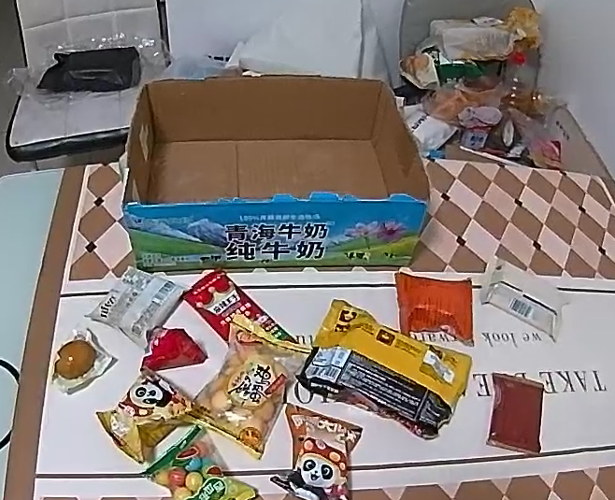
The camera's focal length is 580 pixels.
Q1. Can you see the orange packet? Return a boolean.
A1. True

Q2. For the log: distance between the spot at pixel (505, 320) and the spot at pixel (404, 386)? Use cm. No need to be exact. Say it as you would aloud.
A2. Eighteen centimetres

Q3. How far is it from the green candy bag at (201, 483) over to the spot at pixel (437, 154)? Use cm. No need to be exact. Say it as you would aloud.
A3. Ninety-seven centimetres

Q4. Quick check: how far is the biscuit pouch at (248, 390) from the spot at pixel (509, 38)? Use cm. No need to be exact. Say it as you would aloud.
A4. One hundred ten centimetres

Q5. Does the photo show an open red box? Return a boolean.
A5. False

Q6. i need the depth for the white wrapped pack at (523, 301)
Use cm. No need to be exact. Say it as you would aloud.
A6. Sixty-eight centimetres

